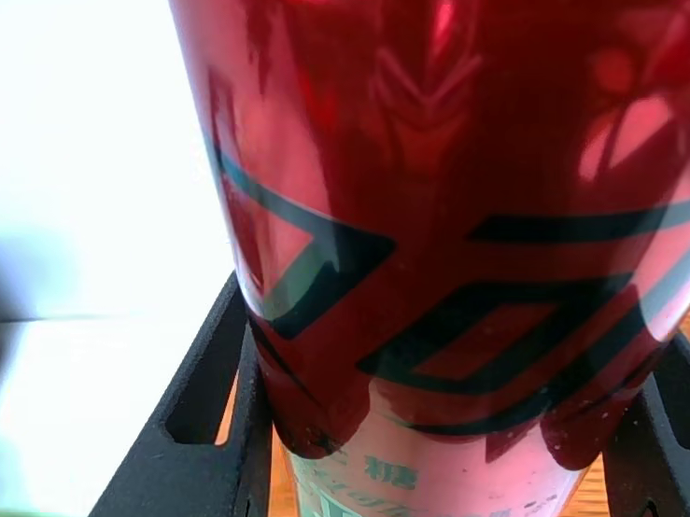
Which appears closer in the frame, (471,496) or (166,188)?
(471,496)

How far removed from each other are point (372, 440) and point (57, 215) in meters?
0.404

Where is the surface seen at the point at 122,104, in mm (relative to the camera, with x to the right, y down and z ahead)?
(-126, -88, 356)

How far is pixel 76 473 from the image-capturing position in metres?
0.412

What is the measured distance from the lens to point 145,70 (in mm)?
338

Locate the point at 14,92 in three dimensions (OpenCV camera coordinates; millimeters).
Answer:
(-190, -95, 362)

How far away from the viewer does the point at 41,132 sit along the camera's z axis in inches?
14.97

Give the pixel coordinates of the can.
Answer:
(482, 226)

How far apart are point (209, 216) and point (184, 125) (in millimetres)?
69

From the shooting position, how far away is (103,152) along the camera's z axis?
0.384 m

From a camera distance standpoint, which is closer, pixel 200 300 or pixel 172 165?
pixel 172 165

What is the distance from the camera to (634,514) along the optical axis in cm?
9.0

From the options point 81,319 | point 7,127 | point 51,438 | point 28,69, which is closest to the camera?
point 28,69

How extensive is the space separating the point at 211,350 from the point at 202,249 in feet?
1.095

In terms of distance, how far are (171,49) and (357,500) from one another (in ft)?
0.941

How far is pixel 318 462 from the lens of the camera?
0.099 metres

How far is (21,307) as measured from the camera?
20.53 inches

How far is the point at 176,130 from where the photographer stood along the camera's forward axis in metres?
0.362
